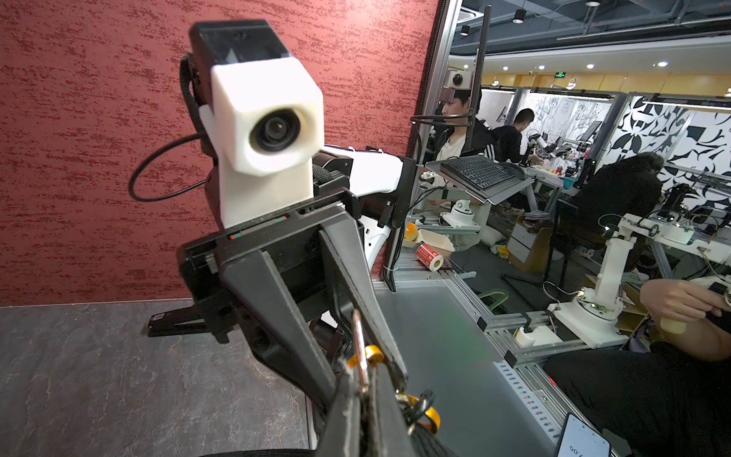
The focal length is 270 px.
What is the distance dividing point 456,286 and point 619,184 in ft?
6.294

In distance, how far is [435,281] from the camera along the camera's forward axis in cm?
94.1

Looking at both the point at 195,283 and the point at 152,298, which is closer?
the point at 195,283

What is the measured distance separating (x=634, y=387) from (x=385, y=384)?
2.953 feet

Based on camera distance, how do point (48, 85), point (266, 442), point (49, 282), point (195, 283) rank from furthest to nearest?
1. point (49, 282)
2. point (48, 85)
3. point (266, 442)
4. point (195, 283)

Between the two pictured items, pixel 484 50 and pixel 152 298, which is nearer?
pixel 484 50

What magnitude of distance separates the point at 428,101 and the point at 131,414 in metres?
0.829

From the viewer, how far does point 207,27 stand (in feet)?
0.293

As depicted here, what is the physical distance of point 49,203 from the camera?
0.559 meters

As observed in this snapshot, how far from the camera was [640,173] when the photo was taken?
1911 mm

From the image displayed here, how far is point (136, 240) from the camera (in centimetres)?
63.8

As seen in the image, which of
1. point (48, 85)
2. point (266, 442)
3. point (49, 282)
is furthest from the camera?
point (49, 282)

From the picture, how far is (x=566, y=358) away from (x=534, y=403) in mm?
184

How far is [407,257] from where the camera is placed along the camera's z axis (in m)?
1.038

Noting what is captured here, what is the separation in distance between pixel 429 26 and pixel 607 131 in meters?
3.171

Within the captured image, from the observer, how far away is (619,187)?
1.969 metres

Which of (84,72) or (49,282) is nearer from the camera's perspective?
(84,72)

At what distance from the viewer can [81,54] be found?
1.568 ft

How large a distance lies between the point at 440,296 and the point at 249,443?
62.3 centimetres

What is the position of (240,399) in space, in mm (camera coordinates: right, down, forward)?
(-231, 295, 496)

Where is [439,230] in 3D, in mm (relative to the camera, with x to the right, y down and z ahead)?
(346, 8, 1262)

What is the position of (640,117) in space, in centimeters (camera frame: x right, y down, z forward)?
(276.7, -104.9, 271.2)

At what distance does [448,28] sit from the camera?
608 mm
